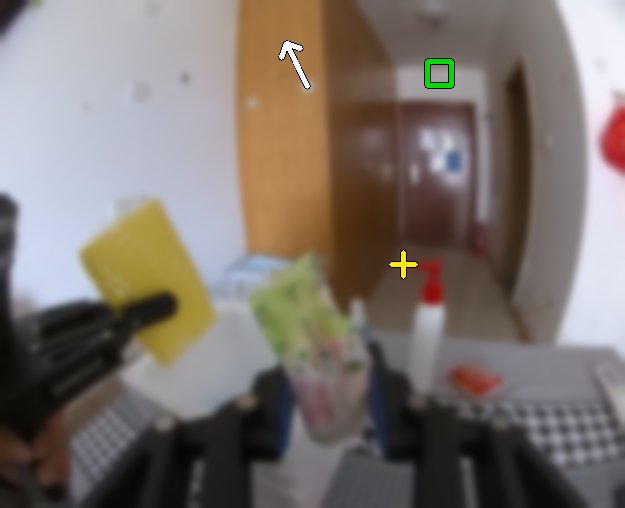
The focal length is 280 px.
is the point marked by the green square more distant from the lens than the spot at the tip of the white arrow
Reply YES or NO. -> YES
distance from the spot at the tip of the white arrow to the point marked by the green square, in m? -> 2.762
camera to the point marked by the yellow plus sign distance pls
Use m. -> 2.996
